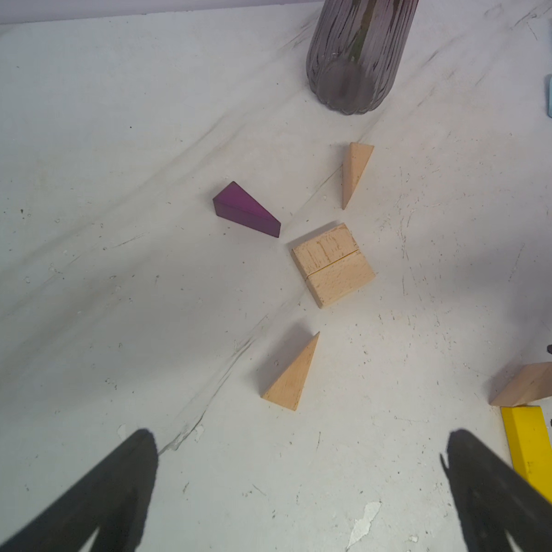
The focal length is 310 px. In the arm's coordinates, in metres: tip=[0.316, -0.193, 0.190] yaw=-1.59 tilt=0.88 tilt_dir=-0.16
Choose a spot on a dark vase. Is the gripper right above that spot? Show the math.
Dark vase: at (360, 35)
Going straight down, the gripper lands at: (271, 427)
Gap right in the image ≈ 0.070 m
Gap up in the image ≈ 0.341 m
Image right, in the arm's axes = (cos(yaw), sin(yaw)) = (cos(-1.59), sin(-1.59)) = (-0.019, -1.000)
Image up, in the arm's axes = (-sin(yaw), cos(yaw)) = (1.000, -0.019)
Move = gap right * image right + gap up * image up = 0.070 * (-0.019, -1.000) + 0.341 * (1.000, -0.019) = (0.340, -0.076) m
New position = tip + move = (0.316, -0.193) + (0.340, -0.076) = (0.656, -0.269) m
Length of the move = sqrt(0.340^2 + (-0.076)^2) = 0.348 m
Lined up (within 0.02 m)? 0.348 >= 0.02, so no
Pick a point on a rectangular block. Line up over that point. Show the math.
Rectangular block: at (345, 274)
Going straight down, the gripper lands at: (271, 427)
Gap right in the image ≈ 0.060 m
Gap up in the image ≈ 0.117 m
Image right, in the arm's axes = (cos(yaw), sin(yaw)) = (cos(-1.59), sin(-1.59)) = (-0.019, -1.000)
Image up, in the arm's axes = (-sin(yaw), cos(yaw)) = (1.000, -0.019)
Move = gap right * image right + gap up * image up = 0.060 * (-0.019, -1.000) + 0.117 * (1.000, -0.019) = (0.116, -0.062) m
New position = tip + move = (0.316, -0.193) + (0.116, -0.062) = (0.432, -0.255) m
Length of the move = sqrt(0.116^2 + (-0.062)^2) = 0.132 m
Lined up to begin with (within 0.02 m)? 0.132 >= 0.02, so no
